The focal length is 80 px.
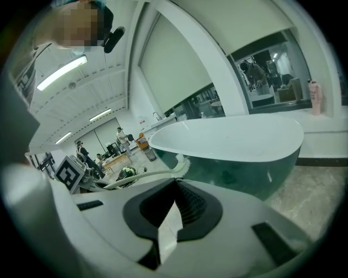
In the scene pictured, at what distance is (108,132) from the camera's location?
430.2cm

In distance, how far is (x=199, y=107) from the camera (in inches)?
53.26

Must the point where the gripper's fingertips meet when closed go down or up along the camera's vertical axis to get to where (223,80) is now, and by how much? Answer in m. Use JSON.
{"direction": "up", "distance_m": 0.571}

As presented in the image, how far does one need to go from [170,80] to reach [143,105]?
1.461 metres

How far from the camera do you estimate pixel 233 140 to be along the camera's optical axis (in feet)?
2.377

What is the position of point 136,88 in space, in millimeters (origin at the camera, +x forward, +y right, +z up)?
(2204, -1169, 1520)

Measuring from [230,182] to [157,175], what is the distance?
1.229m

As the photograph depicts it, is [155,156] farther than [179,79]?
Yes

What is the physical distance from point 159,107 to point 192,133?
1.328m

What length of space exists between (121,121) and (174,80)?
4680 millimetres

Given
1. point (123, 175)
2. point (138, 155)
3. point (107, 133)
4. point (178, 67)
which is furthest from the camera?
point (107, 133)

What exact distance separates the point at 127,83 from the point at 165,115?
2109 mm

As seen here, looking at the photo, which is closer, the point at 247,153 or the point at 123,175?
the point at 247,153

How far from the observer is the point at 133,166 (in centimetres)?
226.6

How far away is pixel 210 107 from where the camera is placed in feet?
3.941

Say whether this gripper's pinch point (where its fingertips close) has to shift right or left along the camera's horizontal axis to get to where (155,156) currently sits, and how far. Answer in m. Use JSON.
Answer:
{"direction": "left", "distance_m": 0.492}

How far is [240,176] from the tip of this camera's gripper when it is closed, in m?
0.345

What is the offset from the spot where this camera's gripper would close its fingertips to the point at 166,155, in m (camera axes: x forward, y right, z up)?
(0.511, -0.057, -0.085)

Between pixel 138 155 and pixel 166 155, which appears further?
pixel 138 155

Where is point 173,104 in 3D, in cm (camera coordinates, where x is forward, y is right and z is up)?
(156.2, -2.4, 65.7)

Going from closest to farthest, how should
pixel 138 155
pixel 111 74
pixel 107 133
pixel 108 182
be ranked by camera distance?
pixel 111 74
pixel 108 182
pixel 138 155
pixel 107 133

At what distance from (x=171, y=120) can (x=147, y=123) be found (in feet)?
5.764

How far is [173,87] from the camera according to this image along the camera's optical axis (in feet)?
4.269

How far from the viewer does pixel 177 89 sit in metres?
1.264

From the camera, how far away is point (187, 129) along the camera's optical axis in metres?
1.123

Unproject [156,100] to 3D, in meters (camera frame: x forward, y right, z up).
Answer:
(1.972, -0.463, 0.960)

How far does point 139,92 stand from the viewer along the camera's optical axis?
2158 millimetres
